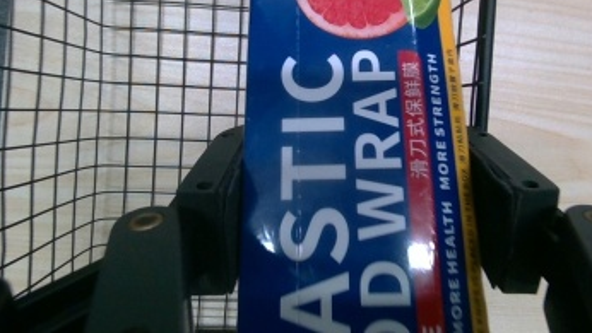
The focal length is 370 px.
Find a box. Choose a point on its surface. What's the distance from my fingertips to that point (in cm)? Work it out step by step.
Where the fingertips would meet: at (346, 152), depth ≈ 11.4 cm
Box: at (361, 253), depth ≈ 7.1 cm
Ahead = object depth - fingertip depth = 7.1 - 11.4 = -4.3 cm
Right of the fingertips ≈ -0.1 cm
Down from the fingertips ≈ 1.6 cm
Straight-line distance = √(ahead² + right² + down²) = √((-4.3)² + (-0.1)² + 1.6²) = 4.6 cm
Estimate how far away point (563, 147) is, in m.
0.192
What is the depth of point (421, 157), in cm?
7.5
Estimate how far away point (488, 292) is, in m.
0.192
